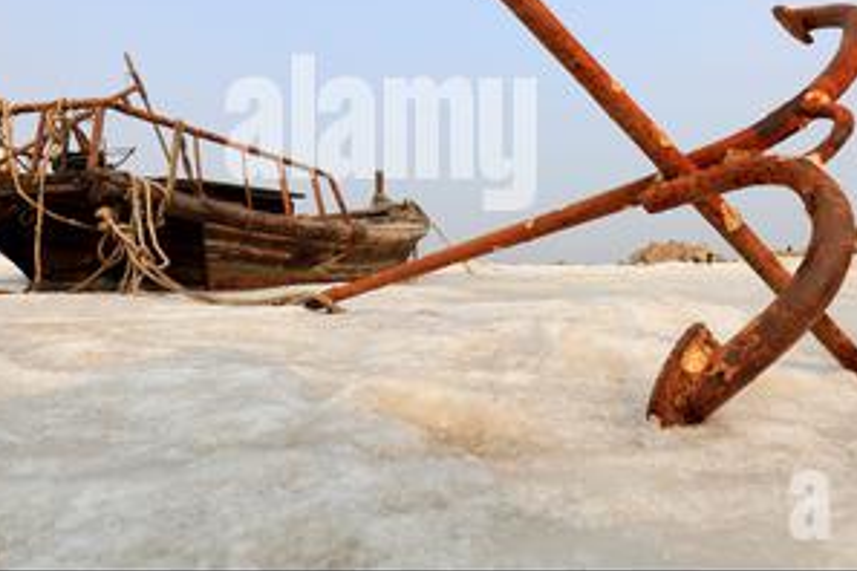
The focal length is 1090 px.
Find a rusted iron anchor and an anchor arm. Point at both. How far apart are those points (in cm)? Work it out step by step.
Rusted iron anchor: pixel (688, 186), depth ~ 187.5 cm
Anchor arm: pixel (783, 315), depth ~ 148.3 cm
Gap in the image plane ~ 17.1 cm
Depth gap = 187.5 - 148.3 = 39.2 cm
Distance = sqrt(gap in the image plane**2 + depth gap**2) = sqrt(17.1**2 + 39.2**2) = 42.8 cm
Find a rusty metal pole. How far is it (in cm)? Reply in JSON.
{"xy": [616, 99], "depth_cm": 193.3}
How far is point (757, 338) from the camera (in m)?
1.50
